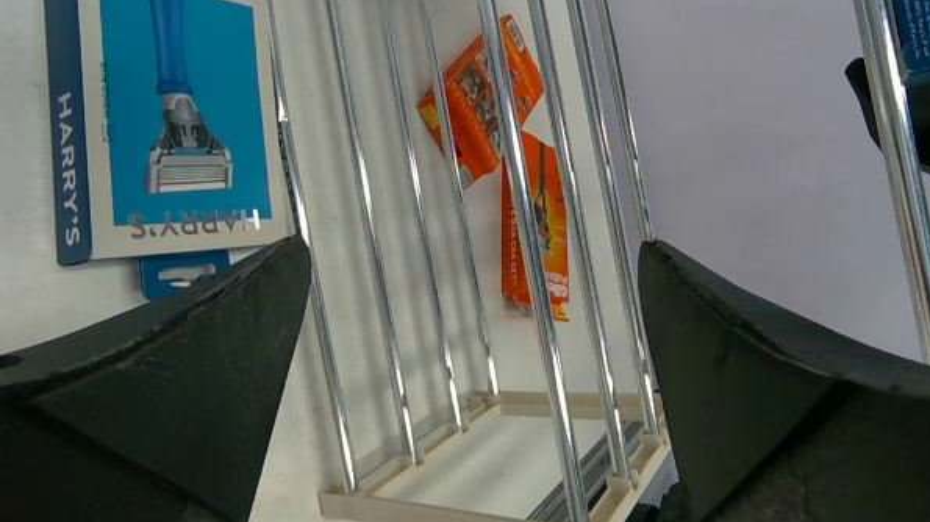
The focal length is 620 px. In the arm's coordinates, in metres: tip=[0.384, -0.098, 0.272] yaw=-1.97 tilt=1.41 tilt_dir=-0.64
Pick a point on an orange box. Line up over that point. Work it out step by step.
Orange box: pixel (466, 85)
Where the gripper would land: (33, 326)
Gap right in the image ~ 0.283 m
Gap up in the image ~ 0.265 m
Image right, in the arm's axes = (cos(yaw), sin(yaw)) = (cos(-1.97), sin(-1.97)) = (-0.389, -0.921)
Image up, in the arm's axes = (-sin(yaw), cos(yaw)) = (0.921, -0.389)
Move = gap right * image right + gap up * image up = 0.283 * (-0.389, -0.921) + 0.265 * (0.921, -0.389) = (0.134, -0.364) m
New position = tip + move = (0.384, -0.098) + (0.134, -0.364) = (0.518, -0.462) m
Length of the move = sqrt(0.134**2 + (-0.364)**2) = 0.388 m
Lined up to begin with (within 0.02 m)? 0.388 >= 0.02, so no
